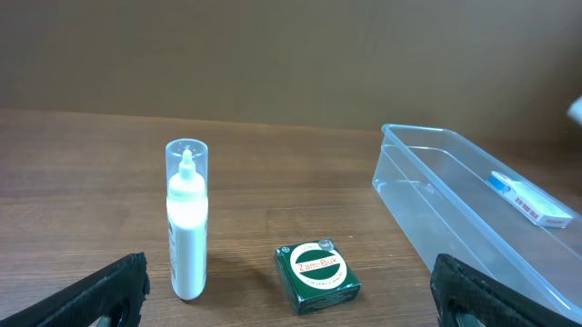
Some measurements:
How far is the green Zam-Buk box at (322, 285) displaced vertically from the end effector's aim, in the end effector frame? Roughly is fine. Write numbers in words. down fourteen centimetres
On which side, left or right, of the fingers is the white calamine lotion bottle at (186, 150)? left
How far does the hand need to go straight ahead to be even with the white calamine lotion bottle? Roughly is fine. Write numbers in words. twelve centimetres
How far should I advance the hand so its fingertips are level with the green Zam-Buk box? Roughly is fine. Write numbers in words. twelve centimetres
